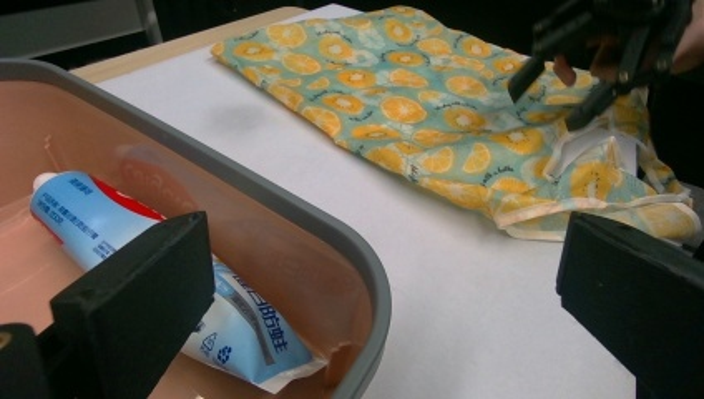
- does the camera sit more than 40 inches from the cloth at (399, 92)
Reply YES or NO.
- NO
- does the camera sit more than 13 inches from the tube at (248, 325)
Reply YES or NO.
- NO
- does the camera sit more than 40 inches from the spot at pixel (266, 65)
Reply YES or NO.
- NO
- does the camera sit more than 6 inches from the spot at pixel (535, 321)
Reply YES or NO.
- YES
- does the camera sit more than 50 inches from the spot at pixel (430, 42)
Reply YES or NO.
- NO
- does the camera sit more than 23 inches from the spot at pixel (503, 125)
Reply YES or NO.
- NO
